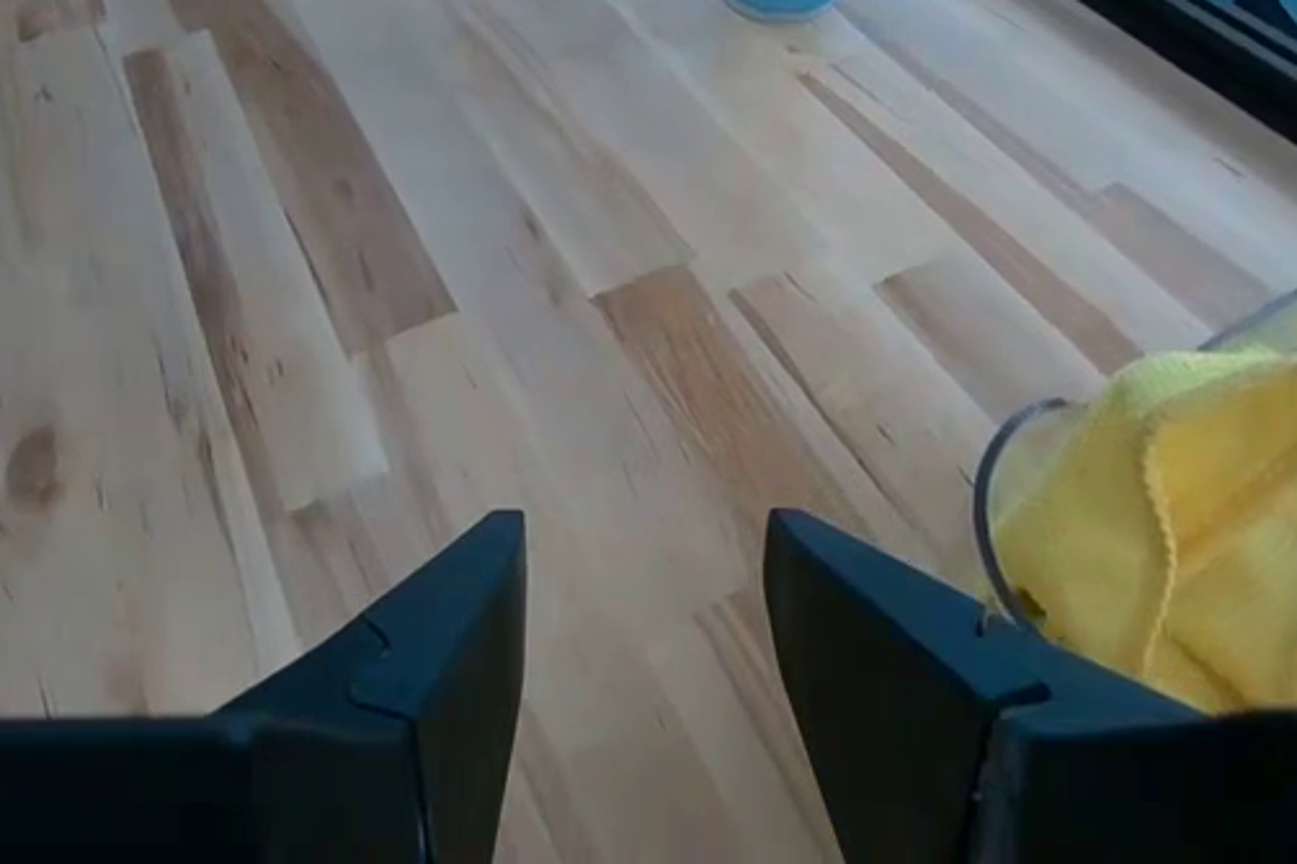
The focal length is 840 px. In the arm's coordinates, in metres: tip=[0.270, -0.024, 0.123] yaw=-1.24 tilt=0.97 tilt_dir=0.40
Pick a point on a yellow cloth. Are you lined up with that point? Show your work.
Yellow cloth: pixel (1195, 537)
Where the gripper would land if it went straight down: (667, 764)
Error right in the picture ~ 0.106 m
Error up in the picture ~ 0.026 m
Picture right, in the arm's axes = (cos(yaw), sin(yaw)) = (cos(-1.24), sin(-1.24)) = (0.325, -0.946)
Picture up, in the arm's axes = (-sin(yaw), cos(yaw)) = (0.946, 0.325)
Move = error right * picture right + error up * picture up = 0.106 * (0.325, -0.946) + 0.026 * (0.946, 0.325) = (0.059, -0.092) m
New position = tip + move = (0.270, -0.024) + (0.059, -0.092) = (0.329, -0.116) m
Length of the move = sqrt(0.059**2 + (-0.092)**2) = 0.109 m
Lined up (within 0.02 m)? 0.109 >= 0.02, so no
